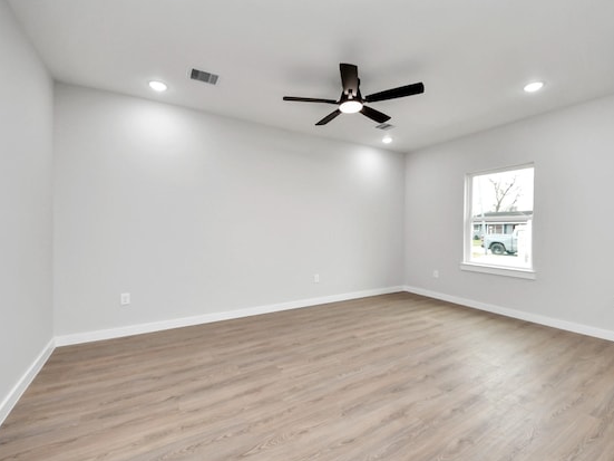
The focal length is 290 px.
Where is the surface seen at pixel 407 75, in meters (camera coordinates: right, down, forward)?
(0.98, -1.51, 2.80)

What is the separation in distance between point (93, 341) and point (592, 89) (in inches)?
234

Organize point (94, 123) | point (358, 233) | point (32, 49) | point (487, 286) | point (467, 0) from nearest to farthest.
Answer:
point (467, 0) → point (32, 49) → point (94, 123) → point (487, 286) → point (358, 233)

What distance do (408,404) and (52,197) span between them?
3703mm

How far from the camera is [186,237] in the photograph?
143 inches

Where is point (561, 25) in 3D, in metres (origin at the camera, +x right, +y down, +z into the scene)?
(1.86, -1.50, 2.08)

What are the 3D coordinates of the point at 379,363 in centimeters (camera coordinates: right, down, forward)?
(66, 120, 262)

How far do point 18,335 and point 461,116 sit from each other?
16.4ft

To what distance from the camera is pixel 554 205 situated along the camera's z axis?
11.8 feet

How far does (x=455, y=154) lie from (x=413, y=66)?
2.59 metres

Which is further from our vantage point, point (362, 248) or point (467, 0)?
point (362, 248)

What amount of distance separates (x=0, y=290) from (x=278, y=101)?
9.51ft

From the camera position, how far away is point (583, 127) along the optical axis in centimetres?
336

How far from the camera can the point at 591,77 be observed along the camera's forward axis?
2790 millimetres

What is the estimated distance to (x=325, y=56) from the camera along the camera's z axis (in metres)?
2.50

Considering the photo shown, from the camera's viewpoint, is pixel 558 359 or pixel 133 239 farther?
pixel 133 239

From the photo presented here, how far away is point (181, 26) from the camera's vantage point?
2171mm

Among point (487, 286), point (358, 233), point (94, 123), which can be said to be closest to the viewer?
point (94, 123)

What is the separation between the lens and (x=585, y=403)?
2.02 metres

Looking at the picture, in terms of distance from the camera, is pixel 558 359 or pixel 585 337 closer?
pixel 558 359

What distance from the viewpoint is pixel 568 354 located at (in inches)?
110

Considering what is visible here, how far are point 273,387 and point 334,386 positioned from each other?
471mm

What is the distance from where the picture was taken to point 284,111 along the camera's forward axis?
3.65 meters
